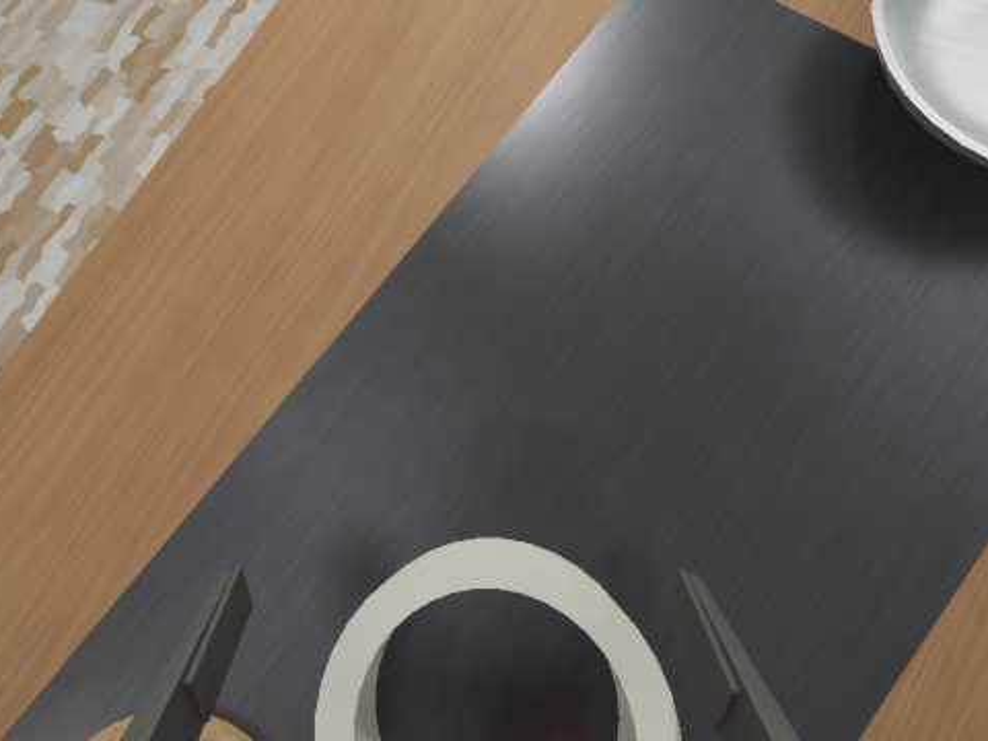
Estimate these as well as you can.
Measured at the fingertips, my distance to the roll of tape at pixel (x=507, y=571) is 2.0 centimeters.
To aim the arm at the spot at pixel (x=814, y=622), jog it 10.8 centimeters to the right and 2.9 centimeters down.
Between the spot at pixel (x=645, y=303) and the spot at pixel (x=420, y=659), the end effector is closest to the spot at pixel (x=420, y=659).
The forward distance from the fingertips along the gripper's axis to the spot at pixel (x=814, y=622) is 1.2 centimeters.
